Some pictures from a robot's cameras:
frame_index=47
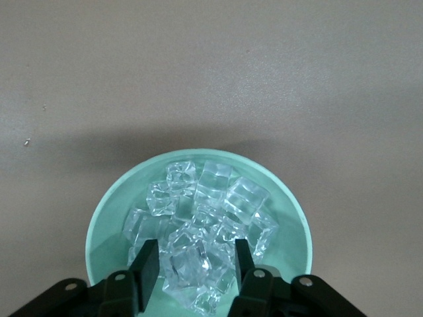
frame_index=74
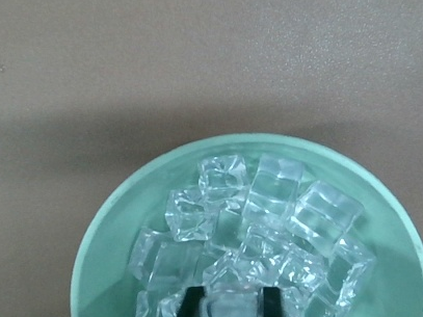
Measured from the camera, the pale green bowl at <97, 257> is 16.5 centimeters away.
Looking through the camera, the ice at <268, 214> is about 16.8 centimeters away.
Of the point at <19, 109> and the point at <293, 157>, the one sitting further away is the point at <19, 109>.
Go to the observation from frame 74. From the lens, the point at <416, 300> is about 14.0 centimeters away.
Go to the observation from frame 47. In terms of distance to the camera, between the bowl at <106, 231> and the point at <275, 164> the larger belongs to the point at <275, 164>.
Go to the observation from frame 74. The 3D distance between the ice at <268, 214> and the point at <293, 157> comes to 2.9 centimeters.
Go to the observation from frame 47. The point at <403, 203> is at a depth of 19.9 centimeters.
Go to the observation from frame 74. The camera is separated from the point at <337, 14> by 17.5 centimeters.
